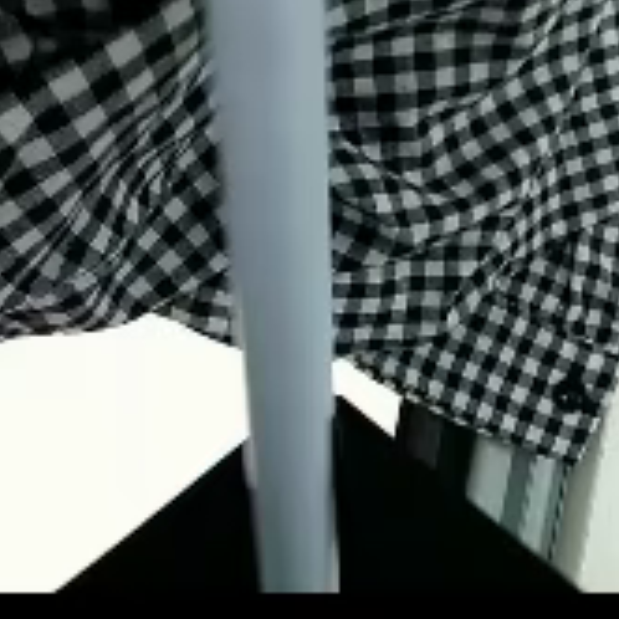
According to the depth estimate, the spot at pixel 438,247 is 250 mm from the camera.
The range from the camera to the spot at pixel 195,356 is 264 mm.
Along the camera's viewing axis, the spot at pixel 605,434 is 324 mm out.
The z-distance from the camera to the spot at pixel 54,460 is 252 mm.
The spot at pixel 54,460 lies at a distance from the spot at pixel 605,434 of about 193 mm.
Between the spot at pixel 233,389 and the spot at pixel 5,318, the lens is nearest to the spot at pixel 5,318.
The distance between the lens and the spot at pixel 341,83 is 224 mm.
